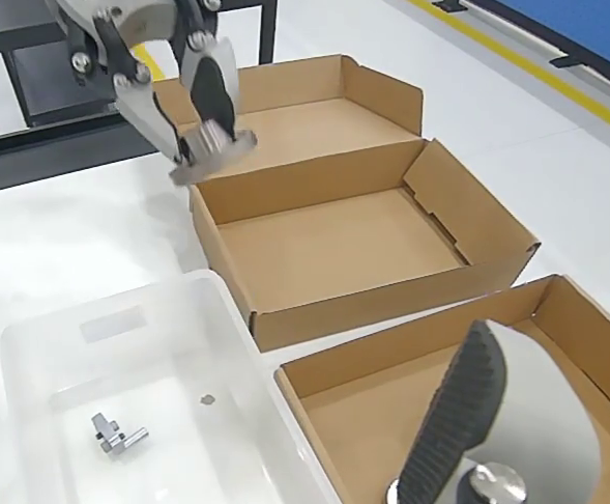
depth of point (607, 159) relative to the small metal bracket at (115, 436), how much more
Roughly is fine. Don't use digits.
One hundred fifty-two centimetres.
Can you estimate how far point (462, 208) is from the small metal bracket at (115, 436)? Roughly is fine. Don't use digits.
Forty-seven centimetres.
Which of these two is further from the camera: point (452, 111), point (462, 208)?
Point (452, 111).
